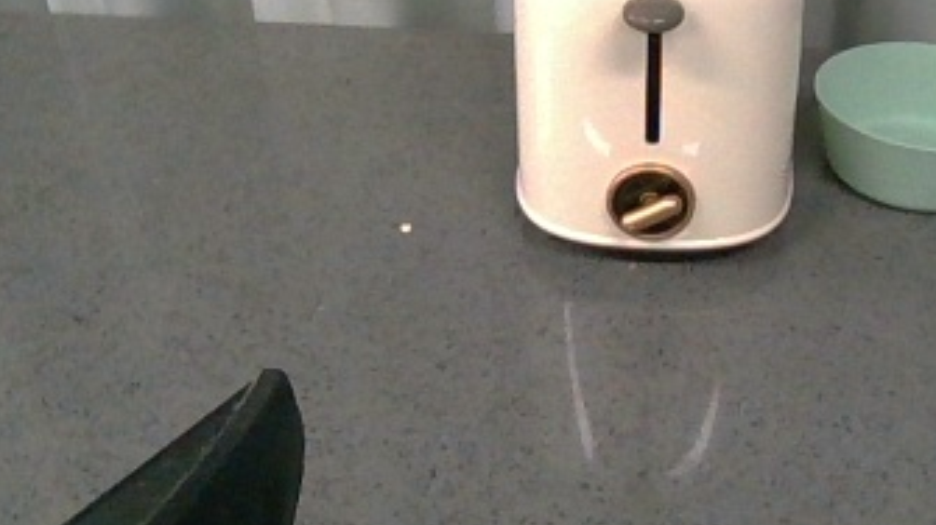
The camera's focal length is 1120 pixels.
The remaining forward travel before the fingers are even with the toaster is 34.3 cm.
